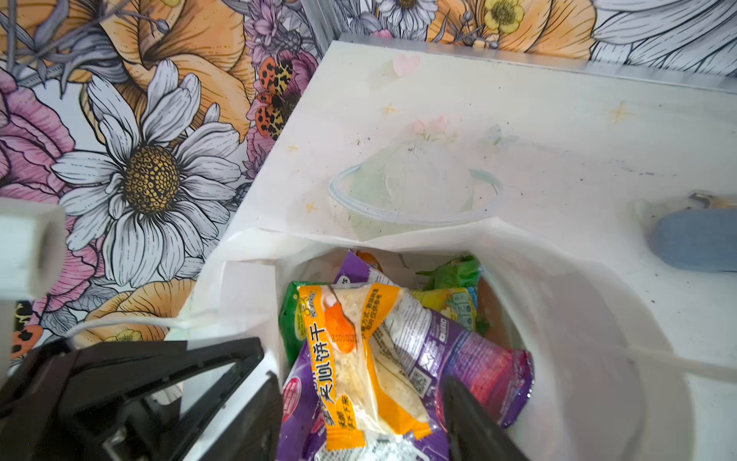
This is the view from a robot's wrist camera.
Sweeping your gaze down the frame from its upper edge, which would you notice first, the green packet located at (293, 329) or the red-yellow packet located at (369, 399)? the green packet
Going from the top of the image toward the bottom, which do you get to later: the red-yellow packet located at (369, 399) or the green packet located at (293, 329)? the red-yellow packet
